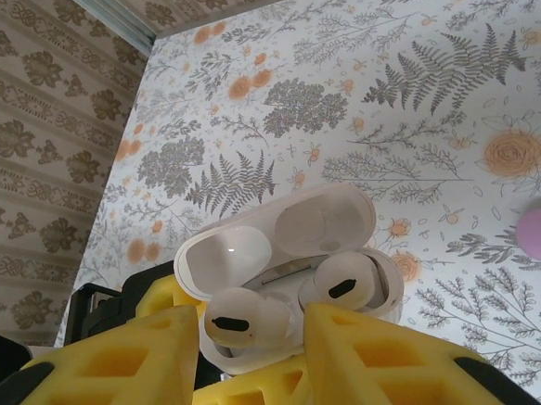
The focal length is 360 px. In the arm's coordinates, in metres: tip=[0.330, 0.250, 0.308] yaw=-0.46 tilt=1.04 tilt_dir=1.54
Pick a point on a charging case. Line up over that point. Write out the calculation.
Charging case: at (265, 249)
Going straight down, the gripper lands at: (256, 320)
Offset right in the picture ≈ 0.002 m
Offset up in the picture ≈ 0.020 m
Picture right, in the arm's axes = (cos(yaw), sin(yaw)) = (cos(-0.46), sin(-0.46)) = (0.896, -0.444)
Picture up, in the arm's axes = (-sin(yaw), cos(yaw)) = (0.444, 0.896)
Move = offset right · picture right + offset up · picture up = 0.002 · (0.896, -0.444) + 0.020 · (0.444, 0.896) = (0.011, 0.017) m
New position = tip + move = (0.330, 0.250) + (0.011, 0.017) = (0.341, 0.267) m
Distance to move = √(0.011² + 0.017²) = 0.02025 m
Lined up already (within 0.02 m)? 0.02025 ≥ 0.02, so no
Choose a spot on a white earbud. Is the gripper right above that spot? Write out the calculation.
White earbud: at (343, 280)
Going straight down, the gripper lands at: (256, 320)
Offset right in the picture ≈ 0.022 m
Offset up in the picture ≈ 0.010 m
Picture right, in the arm's axes = (cos(yaw), sin(yaw)) = (cos(-0.46), sin(-0.46)) = (0.896, -0.444)
Picture up, in the arm's axes = (-sin(yaw), cos(yaw)) = (0.444, 0.896)
Move = offset right · picture right + offset up · picture up = 0.022 · (0.896, -0.444) + 0.010 · (0.444, 0.896) = (0.024, -0.001) m
New position = tip + move = (0.330, 0.250) + (0.024, -0.001) = (0.354, 0.249) m
Distance to move = √(0.024² + (-0.001)²) = 0.024 m
Lined up (within 0.02 m)? 0.024 ≥ 0.02, so no
